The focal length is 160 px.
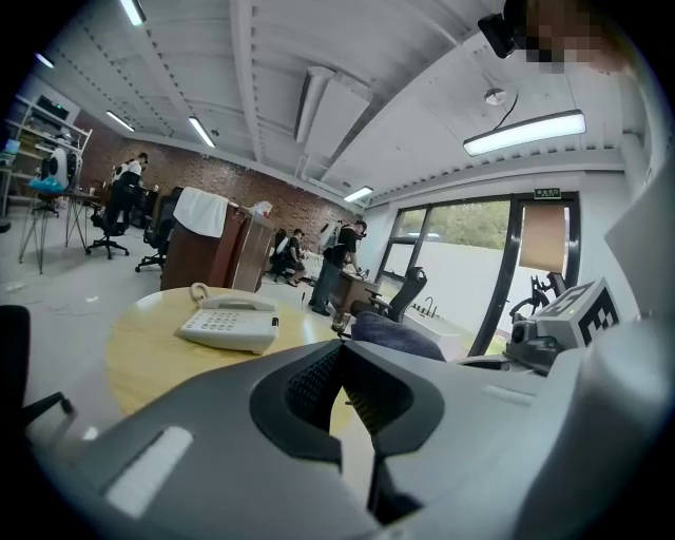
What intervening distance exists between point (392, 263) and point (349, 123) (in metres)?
2.827

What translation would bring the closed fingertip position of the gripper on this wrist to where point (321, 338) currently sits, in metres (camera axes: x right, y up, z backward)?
(-0.063, -0.177, -0.358)

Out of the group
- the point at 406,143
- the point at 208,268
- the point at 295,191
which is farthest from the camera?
the point at 295,191

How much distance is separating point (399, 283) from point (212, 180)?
17.477 feet

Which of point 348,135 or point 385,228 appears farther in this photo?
point 385,228

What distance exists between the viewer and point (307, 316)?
0.581 m

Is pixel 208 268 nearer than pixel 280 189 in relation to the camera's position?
Yes

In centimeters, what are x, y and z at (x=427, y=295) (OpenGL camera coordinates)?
(150.3, -53.6, -246.0)

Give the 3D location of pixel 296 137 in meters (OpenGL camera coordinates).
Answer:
(-0.690, 2.090, -2.166)

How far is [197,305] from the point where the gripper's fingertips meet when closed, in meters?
0.475

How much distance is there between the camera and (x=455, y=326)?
1879 millimetres

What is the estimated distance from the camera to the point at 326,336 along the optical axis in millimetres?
485

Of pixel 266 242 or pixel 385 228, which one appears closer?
pixel 266 242

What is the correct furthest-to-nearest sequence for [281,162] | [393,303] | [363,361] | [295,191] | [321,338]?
[295,191]
[281,162]
[393,303]
[321,338]
[363,361]

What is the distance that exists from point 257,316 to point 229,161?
5.054m

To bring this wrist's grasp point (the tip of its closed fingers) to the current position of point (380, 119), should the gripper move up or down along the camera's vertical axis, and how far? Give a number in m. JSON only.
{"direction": "up", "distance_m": 1.843}

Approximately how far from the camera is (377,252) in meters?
3.880

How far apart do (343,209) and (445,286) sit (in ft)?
11.396

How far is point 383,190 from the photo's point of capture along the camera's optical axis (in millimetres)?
3730

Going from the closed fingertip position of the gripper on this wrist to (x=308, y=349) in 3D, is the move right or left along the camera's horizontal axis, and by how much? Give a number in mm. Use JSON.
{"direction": "left", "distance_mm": 27}

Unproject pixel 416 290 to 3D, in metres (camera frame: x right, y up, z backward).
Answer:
(0.753, -0.257, -1.451)

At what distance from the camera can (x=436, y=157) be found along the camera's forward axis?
1969 mm

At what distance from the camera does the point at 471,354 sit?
1.488 meters

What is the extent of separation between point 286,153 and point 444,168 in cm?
327.5

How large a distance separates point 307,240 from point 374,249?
1859mm

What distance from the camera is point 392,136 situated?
1.910 m

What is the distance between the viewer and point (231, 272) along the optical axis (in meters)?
1.068
